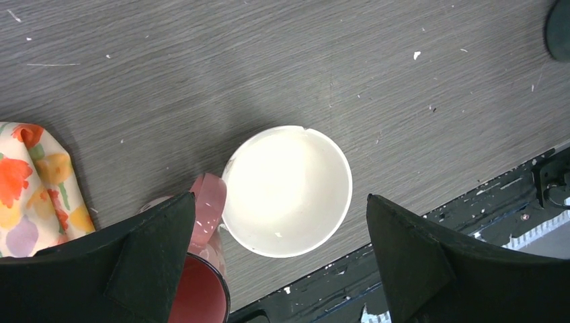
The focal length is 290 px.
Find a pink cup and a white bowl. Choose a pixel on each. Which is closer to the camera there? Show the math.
Pink cup: at (200, 305), depth ≈ 22.3 cm
White bowl: at (288, 175), depth ≈ 30.0 cm
Depths: 22.3 < 30.0
Closer to the camera: pink cup
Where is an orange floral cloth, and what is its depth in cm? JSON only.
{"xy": [44, 213], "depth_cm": 22.4}
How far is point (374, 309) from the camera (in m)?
0.37
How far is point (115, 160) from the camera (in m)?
0.26
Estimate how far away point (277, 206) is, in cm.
30.2
